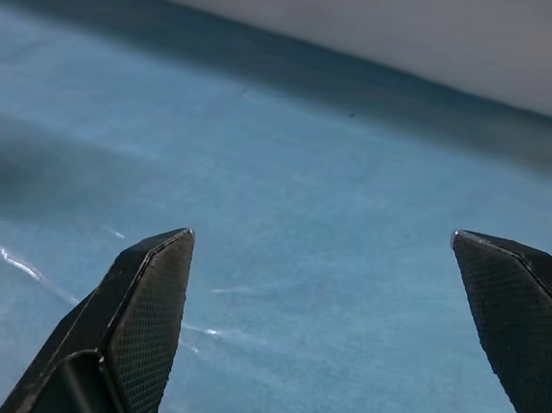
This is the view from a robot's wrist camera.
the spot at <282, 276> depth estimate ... 9 inches
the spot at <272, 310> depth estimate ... 8 inches
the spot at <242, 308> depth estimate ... 8 inches
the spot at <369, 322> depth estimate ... 8 inches
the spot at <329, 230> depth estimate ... 10 inches
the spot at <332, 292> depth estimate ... 9 inches
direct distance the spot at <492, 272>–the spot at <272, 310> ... 6 inches
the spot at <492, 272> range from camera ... 3 inches
